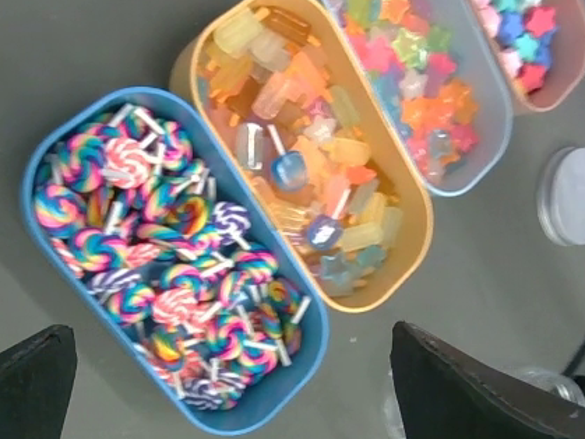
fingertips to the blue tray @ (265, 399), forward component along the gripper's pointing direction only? Roughly 6.5cm ahead of the tips.
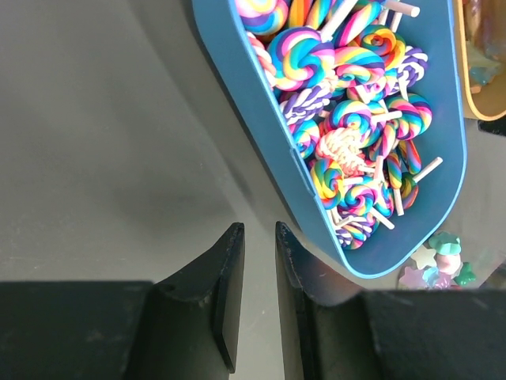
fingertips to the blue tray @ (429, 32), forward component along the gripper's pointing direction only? Roughly 7.5cm ahead of the tips.
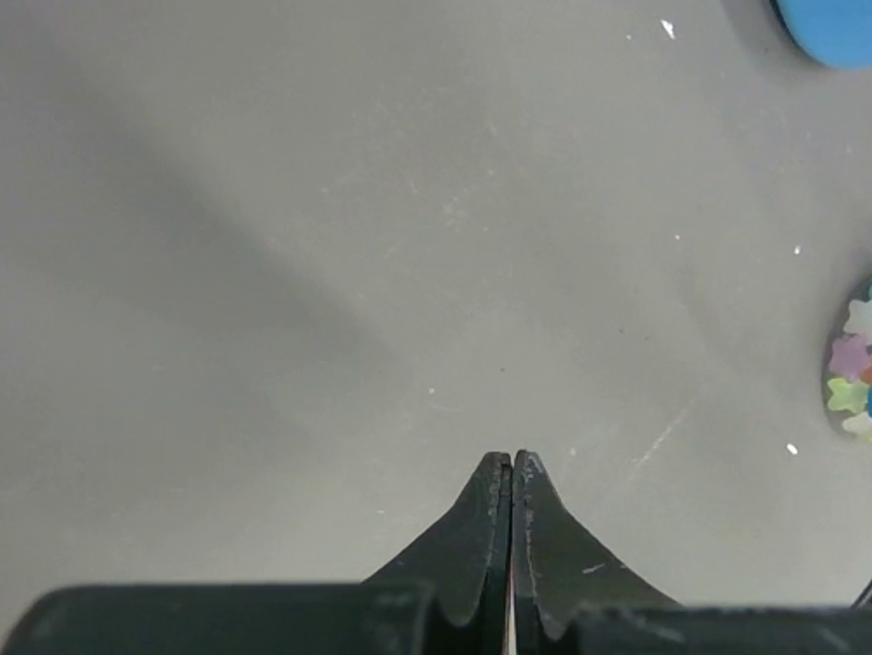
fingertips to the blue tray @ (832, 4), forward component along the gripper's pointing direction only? Roughly 16.0cm ahead of the tips.
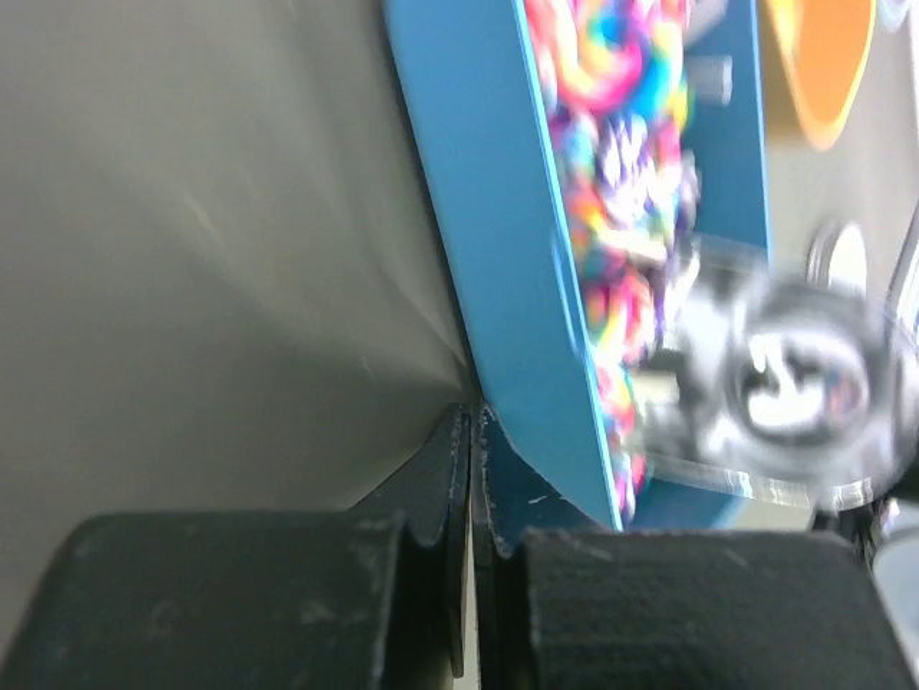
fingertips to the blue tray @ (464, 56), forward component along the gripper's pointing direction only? Roughly 2.7cm ahead of the tips.
